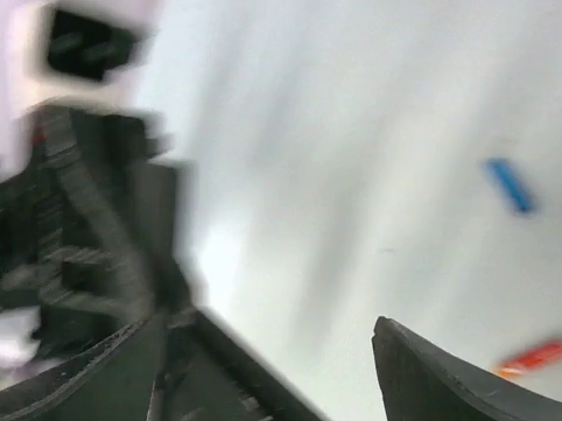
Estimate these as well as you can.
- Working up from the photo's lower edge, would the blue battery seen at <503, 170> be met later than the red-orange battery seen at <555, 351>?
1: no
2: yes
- 2: yes
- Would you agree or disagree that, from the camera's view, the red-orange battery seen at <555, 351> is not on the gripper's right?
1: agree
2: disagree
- 2: disagree
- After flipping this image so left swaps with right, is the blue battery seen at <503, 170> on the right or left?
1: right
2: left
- 2: left
